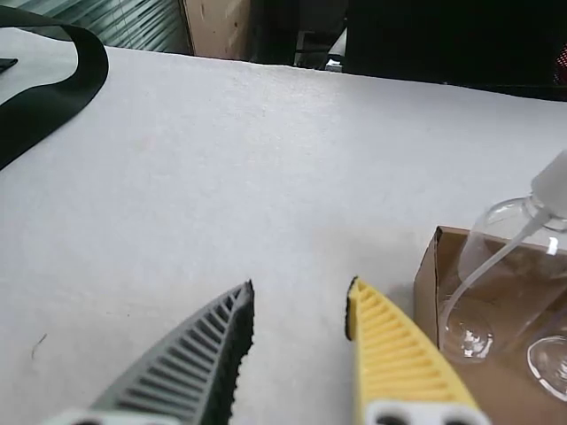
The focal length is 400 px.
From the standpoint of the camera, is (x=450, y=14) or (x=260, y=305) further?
(x=450, y=14)

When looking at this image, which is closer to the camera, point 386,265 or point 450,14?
point 386,265

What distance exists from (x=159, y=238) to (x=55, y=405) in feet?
0.40

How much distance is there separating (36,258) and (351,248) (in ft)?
0.73

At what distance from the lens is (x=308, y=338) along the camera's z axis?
0.804 feet

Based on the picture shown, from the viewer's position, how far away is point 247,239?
297 mm

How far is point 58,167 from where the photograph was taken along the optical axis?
34.7cm

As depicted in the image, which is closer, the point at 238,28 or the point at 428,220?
the point at 428,220

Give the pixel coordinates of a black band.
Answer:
(53,97)

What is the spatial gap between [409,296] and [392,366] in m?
0.18

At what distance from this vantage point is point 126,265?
0.28 metres

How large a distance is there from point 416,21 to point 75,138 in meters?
0.46

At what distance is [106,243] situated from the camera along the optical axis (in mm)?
291

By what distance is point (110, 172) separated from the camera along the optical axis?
1.131 ft

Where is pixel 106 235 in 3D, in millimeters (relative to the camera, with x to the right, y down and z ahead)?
(-131, 17, 296)

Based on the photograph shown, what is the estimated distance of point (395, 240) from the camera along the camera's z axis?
301 mm

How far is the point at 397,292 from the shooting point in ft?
0.88

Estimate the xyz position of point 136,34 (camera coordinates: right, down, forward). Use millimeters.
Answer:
(-334, -407, 913)

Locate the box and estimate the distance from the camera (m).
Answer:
(427, 275), 0.230 m
